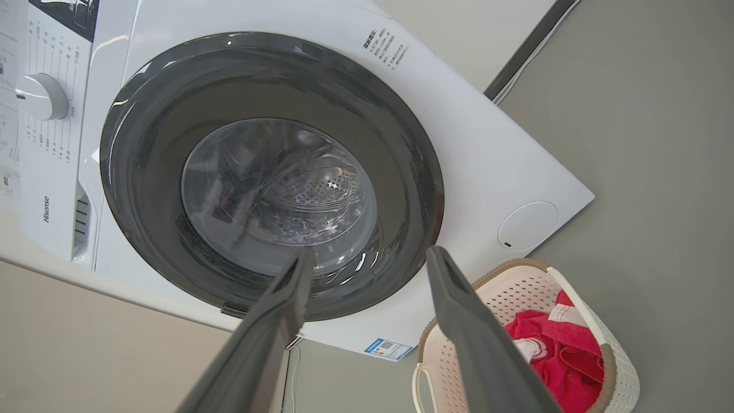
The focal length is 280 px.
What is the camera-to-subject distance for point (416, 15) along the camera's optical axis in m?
0.69

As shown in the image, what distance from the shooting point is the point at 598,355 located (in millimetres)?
341

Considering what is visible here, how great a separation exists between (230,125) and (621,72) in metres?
0.75

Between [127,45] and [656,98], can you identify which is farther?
[656,98]

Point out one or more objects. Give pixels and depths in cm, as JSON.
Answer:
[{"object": "basket", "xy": [625, 366], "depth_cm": 29.6}]

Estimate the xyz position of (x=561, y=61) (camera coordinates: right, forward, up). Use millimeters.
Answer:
(496, 703, 374)

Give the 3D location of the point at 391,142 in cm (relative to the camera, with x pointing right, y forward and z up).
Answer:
(3.2, 36.1, 8.3)

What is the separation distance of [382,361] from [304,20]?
0.87 metres

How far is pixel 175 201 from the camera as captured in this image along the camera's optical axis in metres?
0.42

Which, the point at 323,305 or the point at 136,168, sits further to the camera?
the point at 323,305

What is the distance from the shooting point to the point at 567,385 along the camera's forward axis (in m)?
0.35

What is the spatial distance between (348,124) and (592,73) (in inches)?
24.42

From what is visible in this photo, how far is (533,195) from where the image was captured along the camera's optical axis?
469 millimetres

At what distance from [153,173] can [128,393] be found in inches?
46.19

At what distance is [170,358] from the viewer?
3.772 feet

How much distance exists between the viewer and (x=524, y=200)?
473mm

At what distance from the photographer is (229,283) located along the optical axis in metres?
0.51

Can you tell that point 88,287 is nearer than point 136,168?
No
